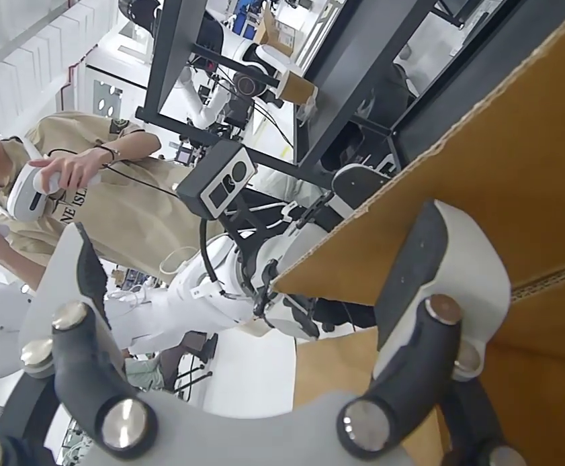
If you stretched a string from pixel column 498, row 435 straight to pixel column 274, row 160, how long would it be? Reply in plain English. Answer: I'd say 609 millimeters.
Pixel column 498, row 435 or pixel column 6, row 193: which one is nearer the camera? Reply in plain English. Answer: Looks like pixel column 498, row 435.
What depth would a depth sensor at the camera report for pixel column 480, row 243? Reply in plain English. Answer: It's about 83 millimeters away.
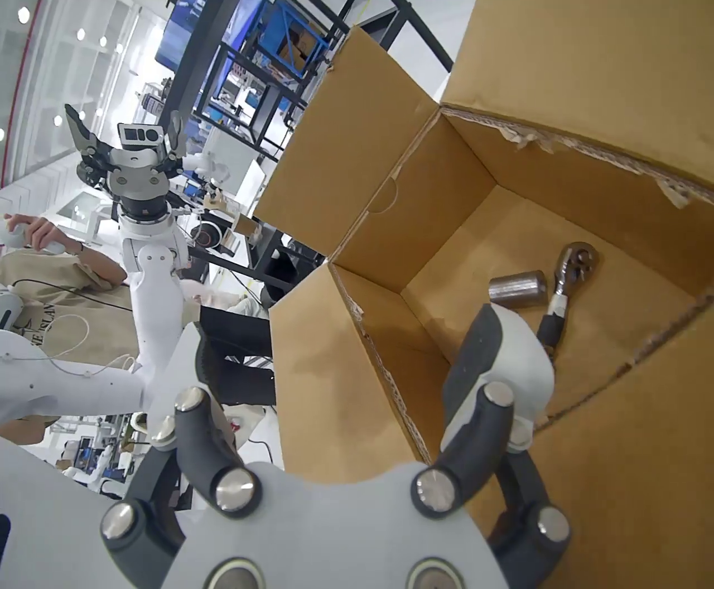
If you stretched a string from pixel column 141, row 179 straight to pixel column 583, row 222, how long would it be? Reply in plain English. Answer: I'd say 549 millimeters.
Pixel column 568, row 256 or pixel column 80, row 411: which one is nearer the camera? Reply in plain English. Answer: Looks like pixel column 568, row 256.
What depth would a depth sensor at the camera report for pixel column 583, row 222? Reply in plain English. Answer: It's about 275 millimeters away.
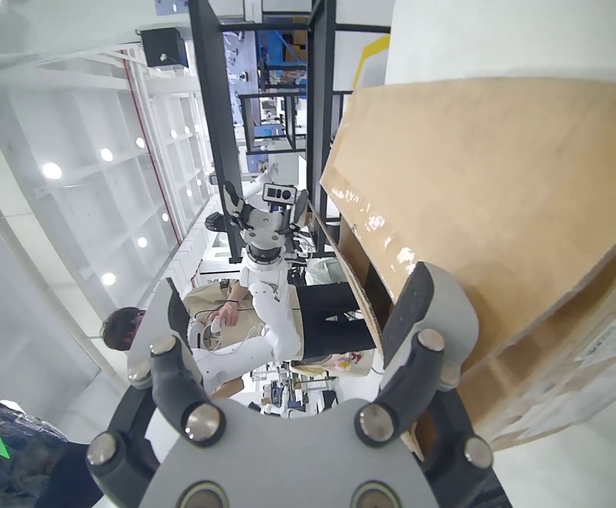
If you stretched a string from pixel column 69, row 278 straight to pixel column 109, row 94, how long would it be? Reply in plain English. Answer: I'd say 3637 millimeters.
Pixel column 67, row 285 or pixel column 484, row 47: which one is nearer the camera? Reply in plain English. Answer: Looks like pixel column 484, row 47.
What depth would a depth sensor at the camera report for pixel column 538, row 171? Reply in plain English. Answer: It's about 81 millimeters away.
